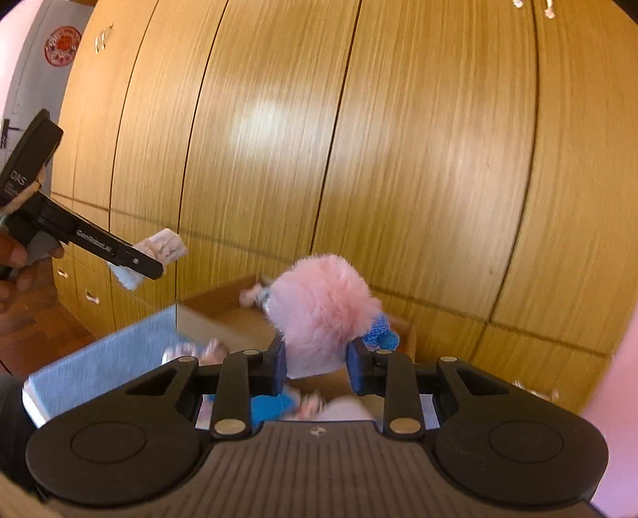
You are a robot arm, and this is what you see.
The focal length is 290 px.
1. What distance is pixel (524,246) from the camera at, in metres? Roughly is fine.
about 0.38 m
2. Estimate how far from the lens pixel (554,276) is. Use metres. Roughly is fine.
about 0.37 m
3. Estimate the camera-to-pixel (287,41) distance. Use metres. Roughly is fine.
about 0.44 m
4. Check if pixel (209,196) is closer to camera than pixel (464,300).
nope
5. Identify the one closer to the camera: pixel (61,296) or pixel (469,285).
pixel (469,285)
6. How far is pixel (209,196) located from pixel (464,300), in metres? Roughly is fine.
about 0.52 m
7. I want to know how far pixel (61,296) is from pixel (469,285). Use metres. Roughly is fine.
about 1.60 m
